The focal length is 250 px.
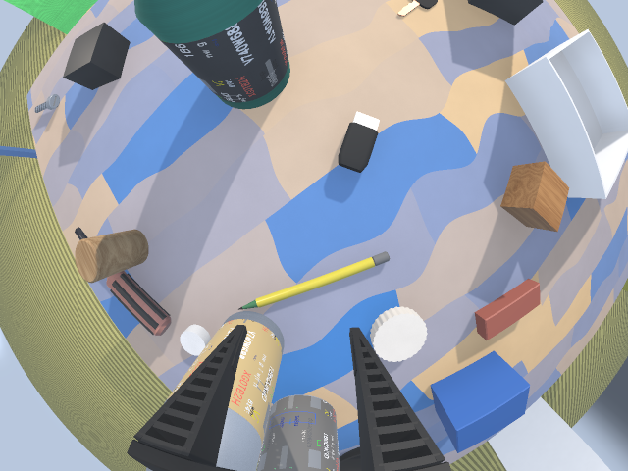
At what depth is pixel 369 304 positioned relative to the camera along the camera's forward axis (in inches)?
7.59

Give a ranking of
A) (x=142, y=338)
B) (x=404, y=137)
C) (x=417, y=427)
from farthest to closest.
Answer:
(x=142, y=338), (x=404, y=137), (x=417, y=427)

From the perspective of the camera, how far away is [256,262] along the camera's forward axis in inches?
7.47

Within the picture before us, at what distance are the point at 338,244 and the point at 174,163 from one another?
0.486 feet

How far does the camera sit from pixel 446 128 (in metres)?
0.173

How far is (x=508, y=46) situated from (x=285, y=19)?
0.232 m

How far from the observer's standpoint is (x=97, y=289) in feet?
0.648

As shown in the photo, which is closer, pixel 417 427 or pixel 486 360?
pixel 417 427

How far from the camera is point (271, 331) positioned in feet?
0.594

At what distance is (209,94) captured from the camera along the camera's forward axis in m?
0.172

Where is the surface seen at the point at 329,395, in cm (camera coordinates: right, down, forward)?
(1.4, 15.2, 20.6)

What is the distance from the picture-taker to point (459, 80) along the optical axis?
6.55 inches

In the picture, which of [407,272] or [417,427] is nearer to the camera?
[417,427]

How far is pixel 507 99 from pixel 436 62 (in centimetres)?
8.2

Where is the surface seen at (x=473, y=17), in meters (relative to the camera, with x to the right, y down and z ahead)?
(0.165, -0.226, 0.154)

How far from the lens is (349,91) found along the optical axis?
6.74 inches

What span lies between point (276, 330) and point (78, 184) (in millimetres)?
255
